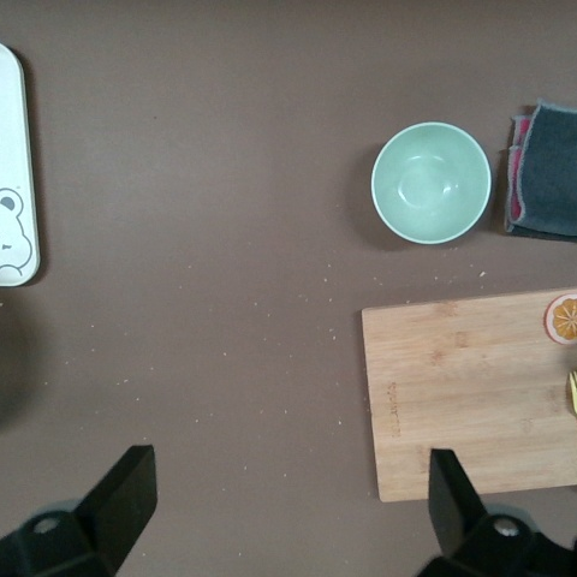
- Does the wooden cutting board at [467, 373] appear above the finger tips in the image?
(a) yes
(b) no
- a
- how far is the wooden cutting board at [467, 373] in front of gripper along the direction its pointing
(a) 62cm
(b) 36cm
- b
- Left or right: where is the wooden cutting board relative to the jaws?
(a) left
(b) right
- b
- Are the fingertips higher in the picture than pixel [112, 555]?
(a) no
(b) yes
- b
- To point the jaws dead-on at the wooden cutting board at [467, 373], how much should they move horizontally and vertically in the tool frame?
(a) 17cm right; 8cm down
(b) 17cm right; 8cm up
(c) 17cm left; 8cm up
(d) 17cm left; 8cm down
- a
